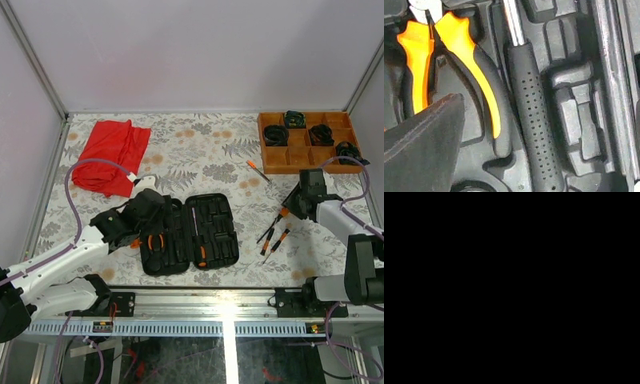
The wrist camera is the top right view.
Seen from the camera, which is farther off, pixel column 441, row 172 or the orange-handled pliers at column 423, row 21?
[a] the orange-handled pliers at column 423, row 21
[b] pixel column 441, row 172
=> a
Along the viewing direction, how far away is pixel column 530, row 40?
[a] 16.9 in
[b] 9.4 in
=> b
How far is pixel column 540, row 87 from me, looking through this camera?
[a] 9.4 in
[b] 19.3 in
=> a
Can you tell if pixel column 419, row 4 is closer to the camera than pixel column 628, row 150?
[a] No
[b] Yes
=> b
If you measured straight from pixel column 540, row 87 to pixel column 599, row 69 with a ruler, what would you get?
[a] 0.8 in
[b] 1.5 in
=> b
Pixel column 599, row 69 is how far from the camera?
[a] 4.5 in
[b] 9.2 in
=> b
